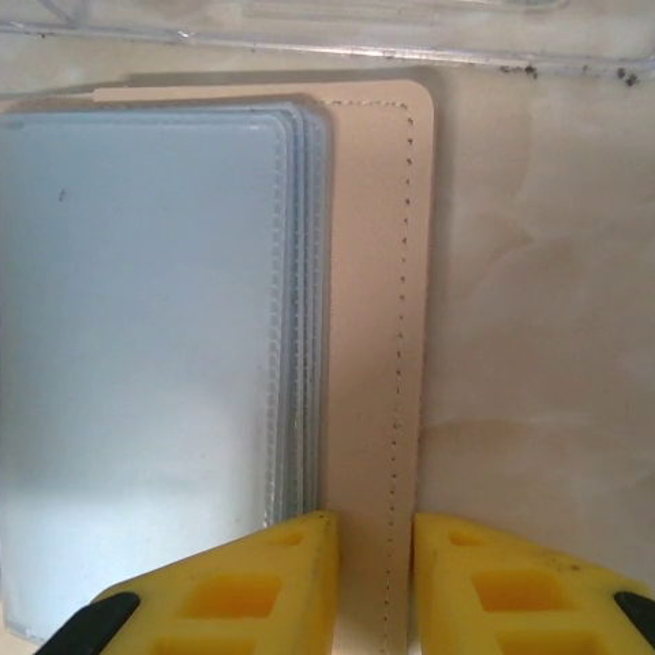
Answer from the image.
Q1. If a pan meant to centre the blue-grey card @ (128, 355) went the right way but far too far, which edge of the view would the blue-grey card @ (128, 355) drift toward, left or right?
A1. right

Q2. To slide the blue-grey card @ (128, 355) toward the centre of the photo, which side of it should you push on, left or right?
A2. left

